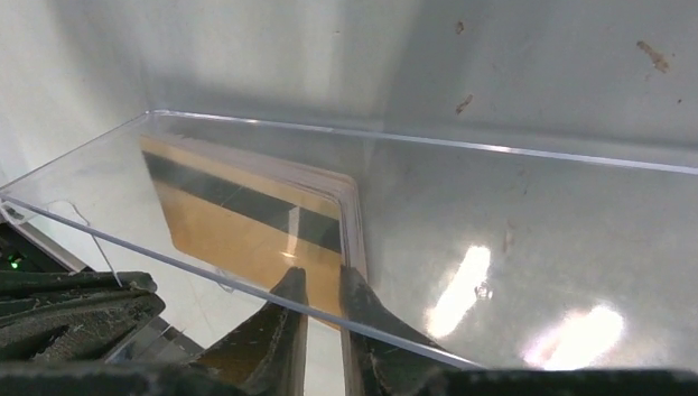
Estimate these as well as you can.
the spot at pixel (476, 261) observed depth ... 14 cm
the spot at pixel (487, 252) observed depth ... 13 cm
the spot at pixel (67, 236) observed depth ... 32 cm
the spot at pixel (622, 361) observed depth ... 13 cm
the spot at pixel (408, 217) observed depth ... 14 cm
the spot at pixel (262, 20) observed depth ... 13 cm
